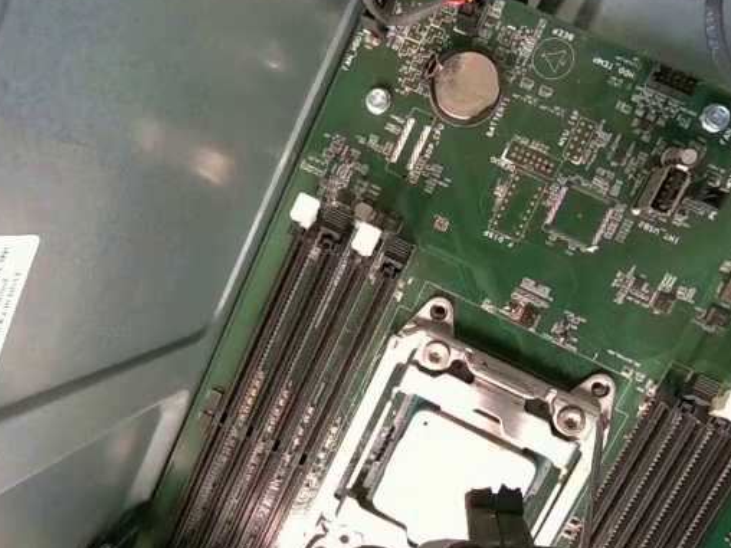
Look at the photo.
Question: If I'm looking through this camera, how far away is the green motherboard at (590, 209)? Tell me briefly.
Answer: Approximately 17.2 cm.

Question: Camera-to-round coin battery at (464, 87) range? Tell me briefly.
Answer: 17.0 cm.

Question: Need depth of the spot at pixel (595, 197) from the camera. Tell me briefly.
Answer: The depth is 17.2 cm.

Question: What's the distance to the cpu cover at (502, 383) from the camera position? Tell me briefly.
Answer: Close to 17.3 cm.

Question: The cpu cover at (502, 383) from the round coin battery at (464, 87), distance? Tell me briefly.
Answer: Best guess: 9.0 cm.

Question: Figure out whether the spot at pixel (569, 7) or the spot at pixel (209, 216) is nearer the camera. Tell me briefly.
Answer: The spot at pixel (209, 216), by the look of it.

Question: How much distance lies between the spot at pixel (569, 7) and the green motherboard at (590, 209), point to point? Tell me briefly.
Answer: I'd say 6.7 cm.

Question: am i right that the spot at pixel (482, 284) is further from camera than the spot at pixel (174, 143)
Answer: yes

